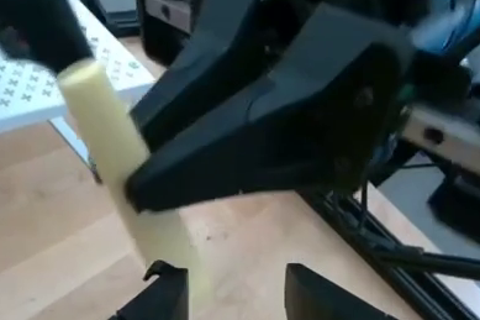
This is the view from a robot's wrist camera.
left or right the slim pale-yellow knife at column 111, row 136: left
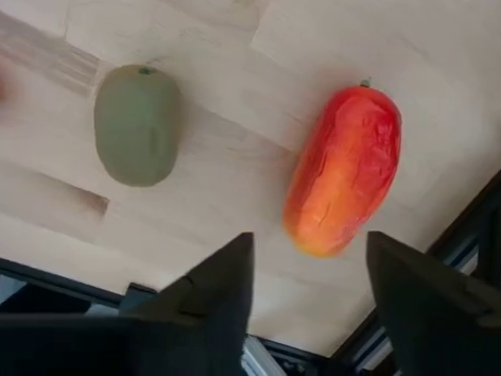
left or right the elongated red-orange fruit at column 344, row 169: right
